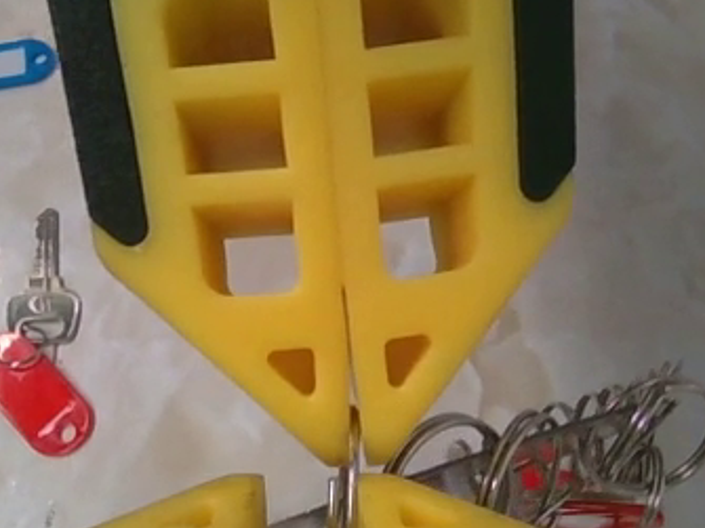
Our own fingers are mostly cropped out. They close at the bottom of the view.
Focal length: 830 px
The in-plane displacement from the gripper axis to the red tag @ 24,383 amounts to 9 centimetres left and 10 centimetres down.
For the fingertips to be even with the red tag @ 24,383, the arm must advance 16 centimetres.
